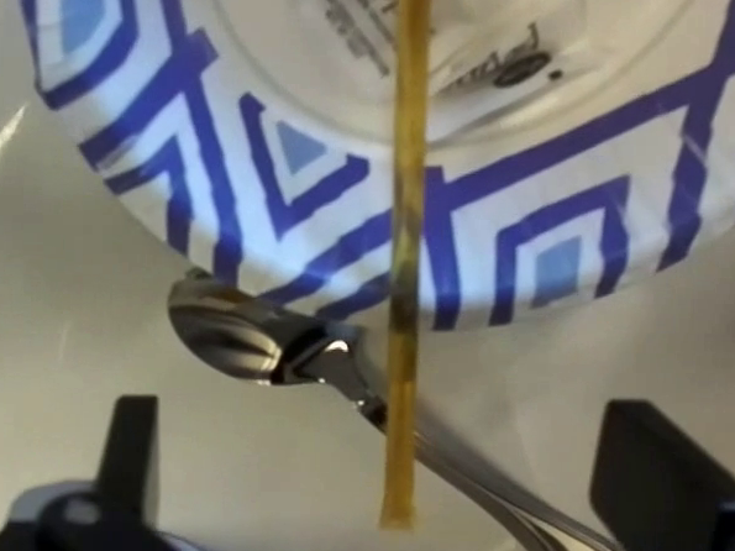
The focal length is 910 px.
**Where in the image can you see the stirrer?**
(x=409, y=209)

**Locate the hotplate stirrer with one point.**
I can't see the hotplate stirrer here.

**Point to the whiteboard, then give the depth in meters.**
I can't spot any whiteboard.

**spoon visible? Reply YES or NO.**
YES

**How far is the spot at (x=617, y=213) from where the picture was taken?**
Roughly 0.186m

